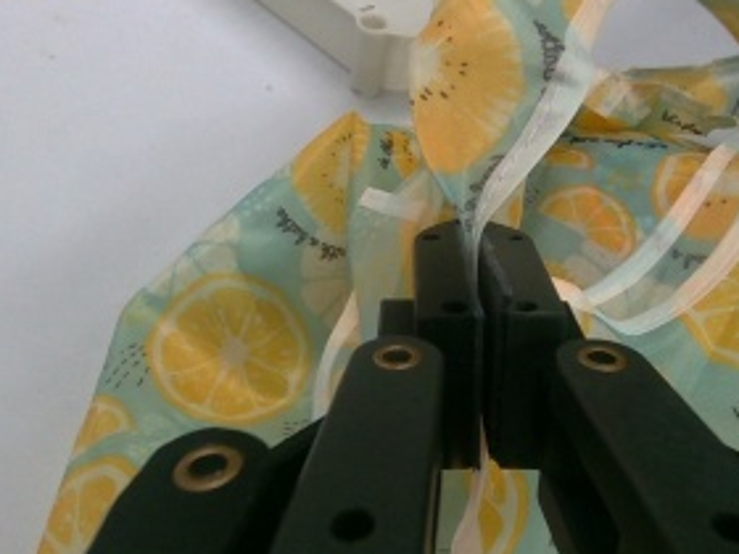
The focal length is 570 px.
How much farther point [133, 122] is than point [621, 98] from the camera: 5.9 cm.
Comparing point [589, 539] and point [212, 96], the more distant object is point [212, 96].
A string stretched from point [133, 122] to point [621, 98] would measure 21.3 cm.
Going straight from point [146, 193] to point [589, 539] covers 23.1 cm.
